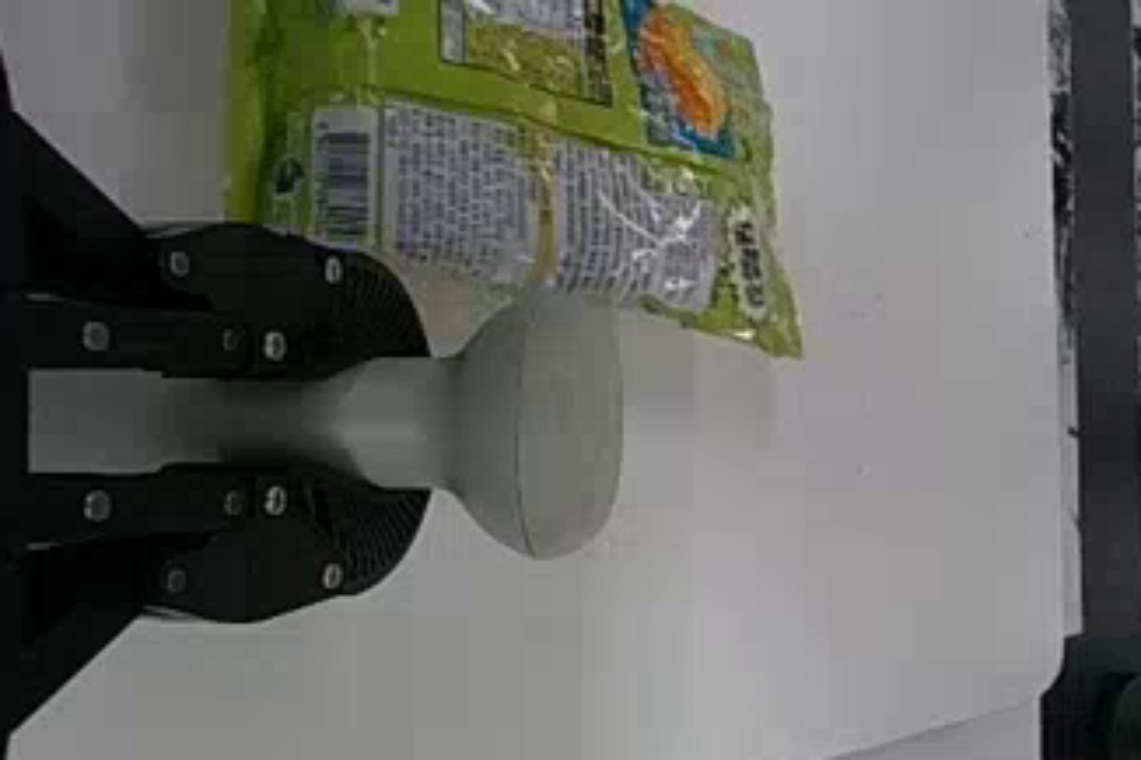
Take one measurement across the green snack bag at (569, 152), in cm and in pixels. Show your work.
Physical size: about 21.5 cm
Edge pixels: (234, 91), (771, 189)
Size in pixels = sqrt((771 - 234)^2 + (189 - 91)^2) = 546 px
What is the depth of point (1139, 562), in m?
2.069
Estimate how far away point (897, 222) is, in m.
0.462
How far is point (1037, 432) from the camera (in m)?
0.530
